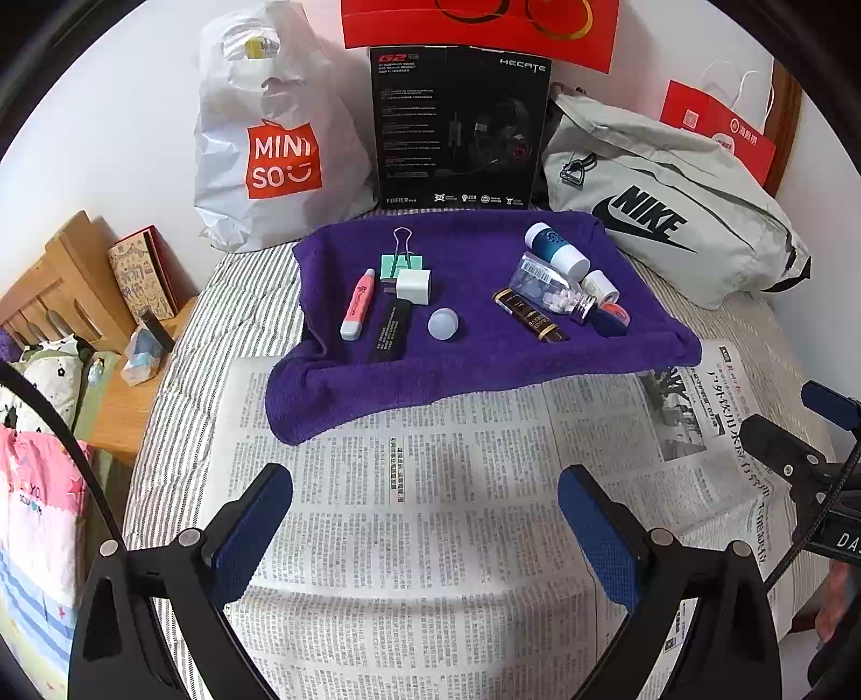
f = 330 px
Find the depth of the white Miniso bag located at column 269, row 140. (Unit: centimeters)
Its depth is about 25.2 cm.

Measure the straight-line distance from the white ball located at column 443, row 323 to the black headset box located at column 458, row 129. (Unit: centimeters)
~26.5 cm

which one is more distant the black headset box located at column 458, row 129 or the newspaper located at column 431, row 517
The black headset box is deeper.

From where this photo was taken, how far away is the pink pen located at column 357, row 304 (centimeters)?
Depth: 29.1 cm.

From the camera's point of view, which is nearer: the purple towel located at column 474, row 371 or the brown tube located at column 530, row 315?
I'd say the purple towel.

